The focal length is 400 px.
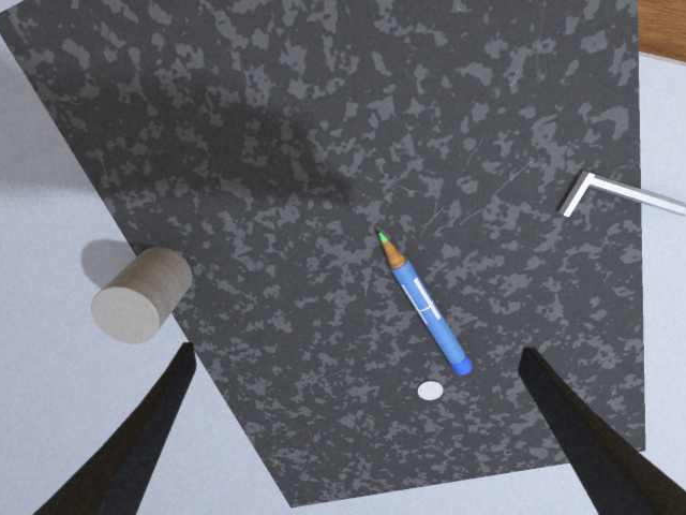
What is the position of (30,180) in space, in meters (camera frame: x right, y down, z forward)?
(-0.197, -0.048, 0.239)

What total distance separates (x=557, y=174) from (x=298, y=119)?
151 mm

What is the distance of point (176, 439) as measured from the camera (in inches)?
13.43

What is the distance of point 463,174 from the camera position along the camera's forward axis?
0.23m

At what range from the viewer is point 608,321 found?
27.7 centimetres

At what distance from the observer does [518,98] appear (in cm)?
21.5

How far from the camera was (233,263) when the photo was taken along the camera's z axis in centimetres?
26.2

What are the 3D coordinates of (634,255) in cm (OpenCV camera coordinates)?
(18.0, -0.1, 25.5)

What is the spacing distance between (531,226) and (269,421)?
0.812 feet

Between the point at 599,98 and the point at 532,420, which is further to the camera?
the point at 532,420

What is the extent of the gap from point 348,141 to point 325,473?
0.29 meters

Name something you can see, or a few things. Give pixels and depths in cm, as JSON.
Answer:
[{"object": "cylinder", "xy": [142, 295], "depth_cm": 21.2}, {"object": "coin", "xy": [430, 390], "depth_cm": 30.5}, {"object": "marker", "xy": [427, 308], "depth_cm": 26.0}, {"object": "hex key", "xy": [623, 192], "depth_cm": 23.1}]

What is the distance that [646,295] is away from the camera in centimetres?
26.8

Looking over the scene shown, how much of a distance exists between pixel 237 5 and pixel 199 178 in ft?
0.31

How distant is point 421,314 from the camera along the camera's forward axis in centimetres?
26.5

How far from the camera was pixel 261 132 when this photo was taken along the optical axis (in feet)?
0.74

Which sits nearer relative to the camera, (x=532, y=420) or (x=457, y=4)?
(x=457, y=4)
